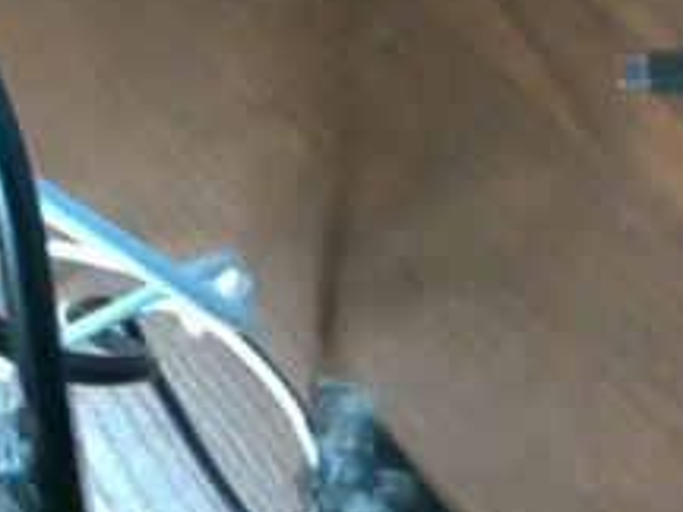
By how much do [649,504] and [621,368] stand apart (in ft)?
0.101

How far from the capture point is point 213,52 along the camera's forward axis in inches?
11.52

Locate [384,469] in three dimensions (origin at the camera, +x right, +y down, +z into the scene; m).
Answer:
(0.003, 0.016, 0.082)

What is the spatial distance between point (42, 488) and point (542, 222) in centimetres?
20.8

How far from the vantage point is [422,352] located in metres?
0.270

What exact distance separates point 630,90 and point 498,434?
95 mm

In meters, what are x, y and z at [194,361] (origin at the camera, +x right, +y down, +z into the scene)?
(-0.040, 0.028, 0.275)

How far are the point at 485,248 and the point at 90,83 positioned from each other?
122 millimetres

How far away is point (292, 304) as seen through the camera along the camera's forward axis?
0.904ft

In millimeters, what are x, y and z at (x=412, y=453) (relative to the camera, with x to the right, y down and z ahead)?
(16, 48, 265)

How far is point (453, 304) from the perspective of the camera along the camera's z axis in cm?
27.2

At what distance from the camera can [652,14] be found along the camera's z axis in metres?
0.281

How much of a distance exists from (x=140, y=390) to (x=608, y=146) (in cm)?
13.7

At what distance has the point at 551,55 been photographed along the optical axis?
282 mm

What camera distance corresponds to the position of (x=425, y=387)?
10.57 inches

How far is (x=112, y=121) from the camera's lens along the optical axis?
0.957ft

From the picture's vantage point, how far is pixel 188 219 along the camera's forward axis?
0.929ft

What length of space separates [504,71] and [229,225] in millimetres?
85
